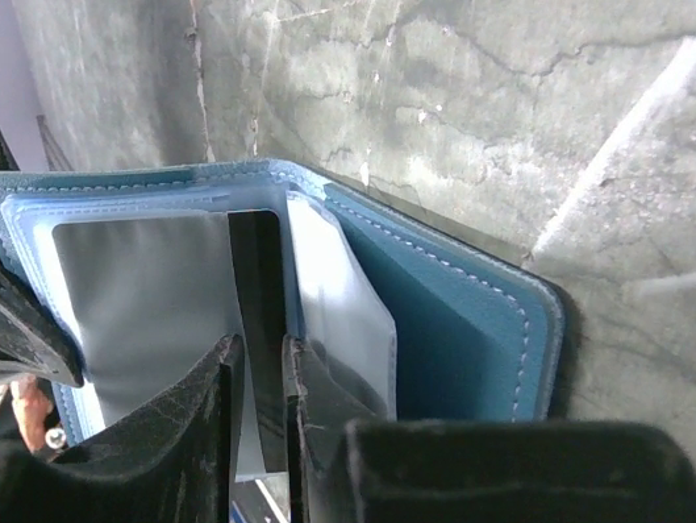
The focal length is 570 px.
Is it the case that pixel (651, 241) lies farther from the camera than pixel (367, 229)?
no
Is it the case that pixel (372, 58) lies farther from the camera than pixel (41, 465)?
yes
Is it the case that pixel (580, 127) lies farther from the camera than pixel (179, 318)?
no
